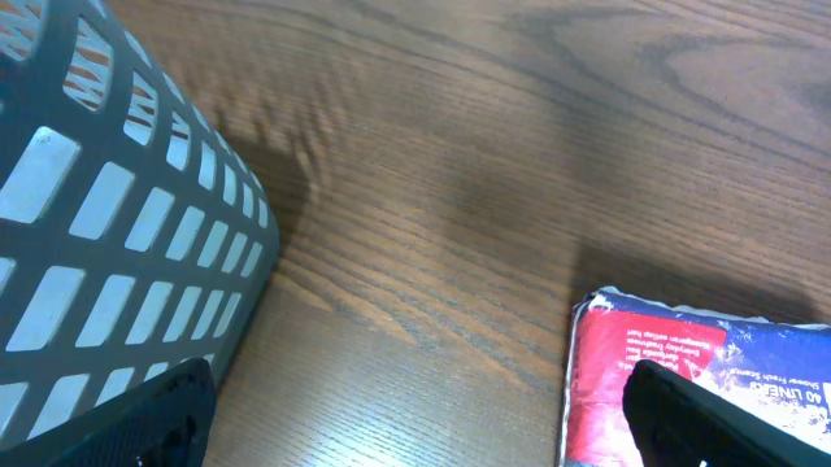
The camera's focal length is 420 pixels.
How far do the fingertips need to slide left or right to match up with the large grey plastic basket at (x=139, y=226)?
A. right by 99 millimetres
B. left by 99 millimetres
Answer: B
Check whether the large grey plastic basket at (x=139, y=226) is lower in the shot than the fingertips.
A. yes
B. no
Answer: B
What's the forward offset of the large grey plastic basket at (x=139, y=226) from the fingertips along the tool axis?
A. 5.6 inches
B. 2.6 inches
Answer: B
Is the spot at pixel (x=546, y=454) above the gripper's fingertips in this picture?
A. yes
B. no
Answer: B
